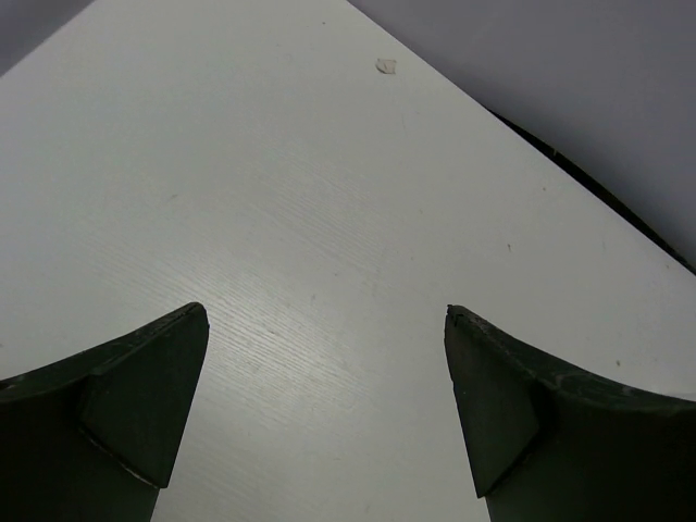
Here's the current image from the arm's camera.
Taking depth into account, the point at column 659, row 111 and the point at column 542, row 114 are 131 millimetres apart.
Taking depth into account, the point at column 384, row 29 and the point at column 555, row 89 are 231 millimetres apart.
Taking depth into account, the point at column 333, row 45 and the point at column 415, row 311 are 321 millimetres apart.
